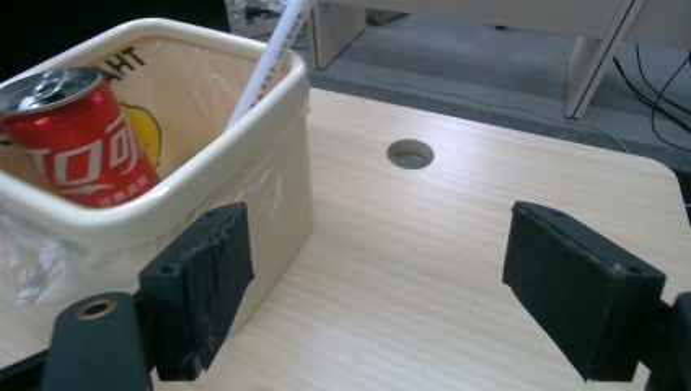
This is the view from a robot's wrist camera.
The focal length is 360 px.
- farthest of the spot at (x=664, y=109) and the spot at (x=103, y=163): The spot at (x=664, y=109).
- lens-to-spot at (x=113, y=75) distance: 0.26 m.
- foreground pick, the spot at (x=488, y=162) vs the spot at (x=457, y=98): The spot at (x=488, y=162).
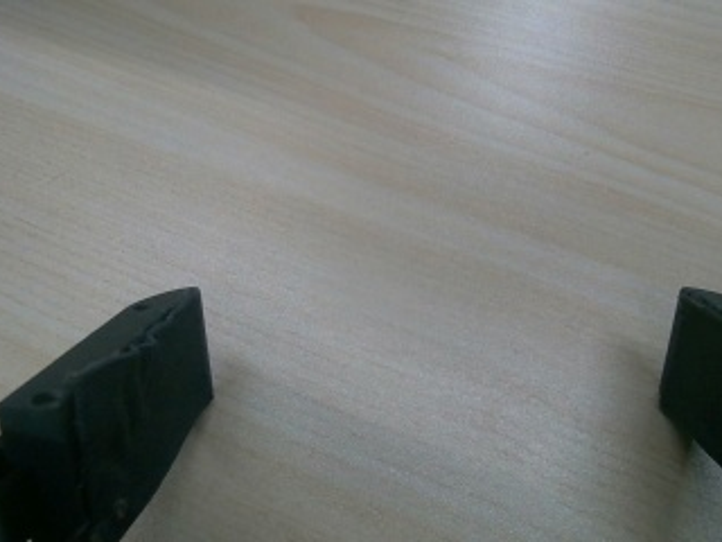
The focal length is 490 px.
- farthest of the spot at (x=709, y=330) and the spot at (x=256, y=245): The spot at (x=256, y=245).
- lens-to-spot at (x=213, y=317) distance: 0.11 m.
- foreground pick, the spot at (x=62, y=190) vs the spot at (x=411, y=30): The spot at (x=62, y=190).
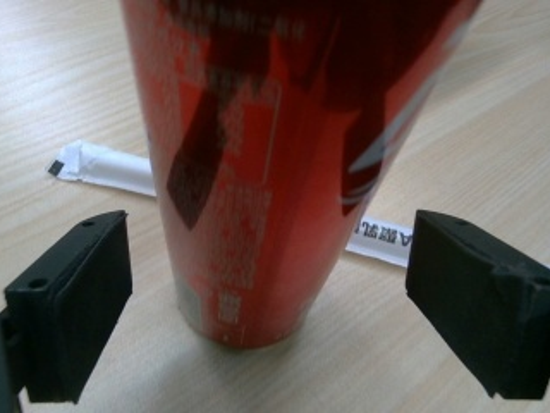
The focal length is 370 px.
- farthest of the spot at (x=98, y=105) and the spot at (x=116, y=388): The spot at (x=98, y=105).
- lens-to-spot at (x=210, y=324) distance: 0.13 m.
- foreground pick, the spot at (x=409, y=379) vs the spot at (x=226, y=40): The spot at (x=226, y=40).
